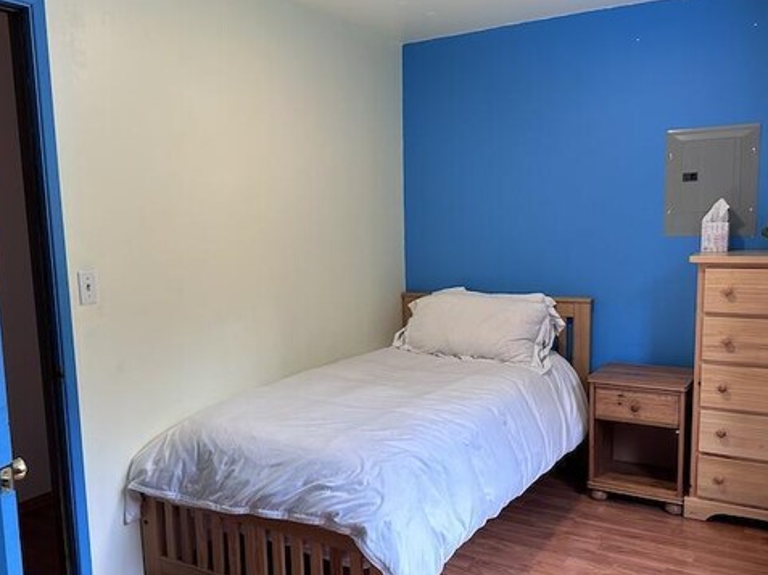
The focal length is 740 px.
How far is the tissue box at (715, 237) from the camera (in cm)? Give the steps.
Edges: (715, 221), (715, 253)
True span ≈ 13.8 cm
Span in pixels = 253 - 221 = 32 px
Distance from the camera = focal length · true span / span in pixels = 740 · 13.8 / 32 = 319.1 cm
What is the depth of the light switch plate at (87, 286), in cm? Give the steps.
Edges: (85, 270), (87, 306)
True span ≈ 11.9 cm
Span in pixels = √((87 - 85)² + (306 - 270)²) = 36 px
Distance from the camera = focal length · true span / span in pixels = 740 · 11.9 / 36 = 244.6 cm
